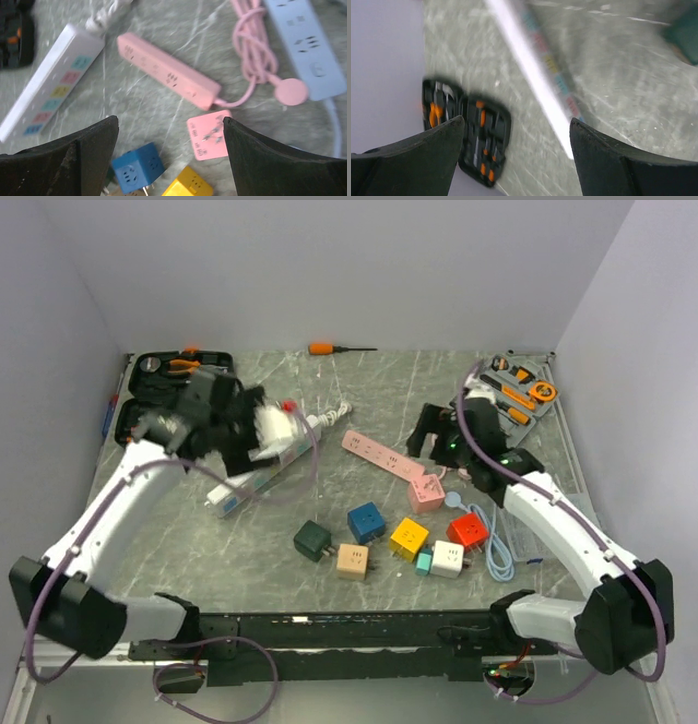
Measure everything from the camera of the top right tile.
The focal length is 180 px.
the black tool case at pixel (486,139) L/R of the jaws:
left
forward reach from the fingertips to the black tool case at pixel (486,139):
5.0 in
